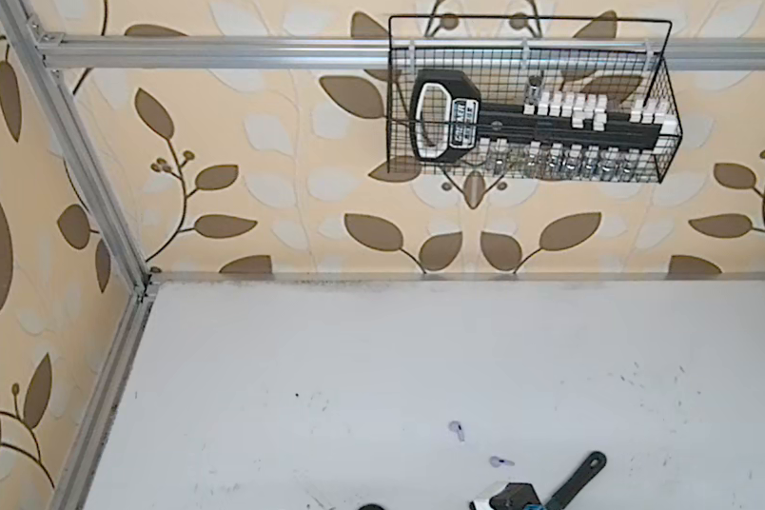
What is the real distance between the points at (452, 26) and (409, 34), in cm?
5.8
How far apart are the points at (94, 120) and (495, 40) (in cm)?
59.2
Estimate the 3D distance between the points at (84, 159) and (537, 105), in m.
0.684
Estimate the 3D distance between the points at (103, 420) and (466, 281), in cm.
63.8
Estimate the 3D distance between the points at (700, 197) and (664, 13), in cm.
32.3
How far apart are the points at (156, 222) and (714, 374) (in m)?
0.946
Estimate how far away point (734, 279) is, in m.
1.239
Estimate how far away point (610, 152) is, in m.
0.873
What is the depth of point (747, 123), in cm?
102.7
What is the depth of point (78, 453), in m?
1.061
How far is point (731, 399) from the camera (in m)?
1.064
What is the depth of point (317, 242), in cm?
120.6
